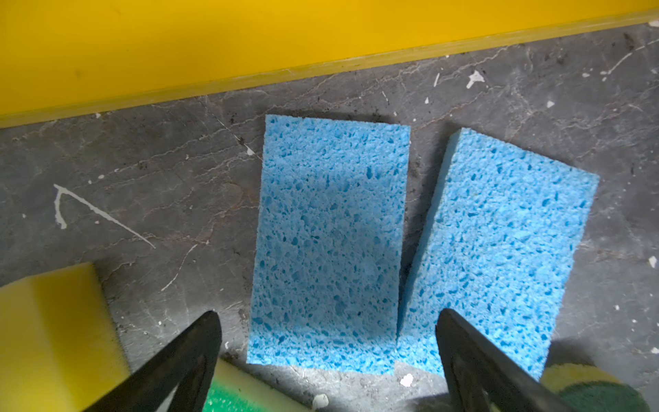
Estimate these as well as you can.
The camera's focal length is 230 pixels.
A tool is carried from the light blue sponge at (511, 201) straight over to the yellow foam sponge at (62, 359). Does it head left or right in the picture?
left
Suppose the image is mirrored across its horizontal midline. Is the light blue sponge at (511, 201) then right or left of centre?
right
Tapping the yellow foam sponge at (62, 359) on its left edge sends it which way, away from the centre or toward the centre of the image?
toward the centre
